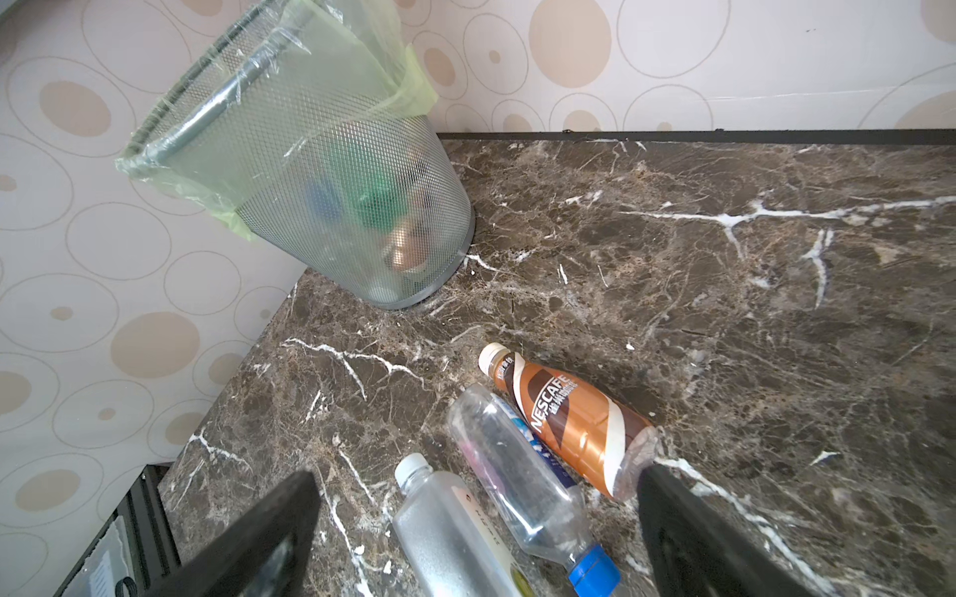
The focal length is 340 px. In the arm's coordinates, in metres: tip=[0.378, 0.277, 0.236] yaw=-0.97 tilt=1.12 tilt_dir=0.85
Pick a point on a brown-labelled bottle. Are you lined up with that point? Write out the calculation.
Brown-labelled bottle: pixel (569, 418)
Where the gripper would land if it went straight down: (599, 516)
Offset right in the picture: about -0.001 m
Offset up in the picture: about 0.055 m
Picture right, in the arm's axes = (cos(yaw), sin(yaw)) = (cos(-0.97), sin(-0.97)) = (0.565, -0.825)
Picture up, in the arm's axes = (-sin(yaw), cos(yaw)) = (0.825, 0.565)
Move = offset right * picture right + offset up * picture up = -0.001 * (0.565, -0.825) + 0.055 * (0.825, 0.565) = (0.045, 0.032) m
Target = tip + move = (0.378, 0.277) + (0.045, 0.032) = (0.423, 0.309) m
Length of the move = sqrt(0.045^2 + 0.032^2) = 0.055 m
Lined up (within 0.02 m)? 0.055 >= 0.02, so no
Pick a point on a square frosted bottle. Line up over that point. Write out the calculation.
Square frosted bottle: pixel (450, 532)
Where the gripper would land if it went straight down: (599, 516)
Offset right in the picture: about -0.105 m
Offset up in the picture: about -0.009 m
Picture right, in the arm's axes = (cos(yaw), sin(yaw)) = (cos(-0.97), sin(-0.97)) = (0.565, -0.825)
Picture up, in the arm's axes = (-sin(yaw), cos(yaw)) = (0.825, 0.565)
Move = offset right * picture right + offset up * picture up = -0.105 * (0.565, -0.825) + (-0.009) * (0.825, 0.565) = (-0.067, 0.082) m
Target = tip + move = (0.378, 0.277) + (-0.067, 0.082) = (0.311, 0.359) m
Length of the move = sqrt((-0.067)^2 + 0.082^2) = 0.106 m
Already lined up (within 0.02 m)? 0.106 >= 0.02, so no
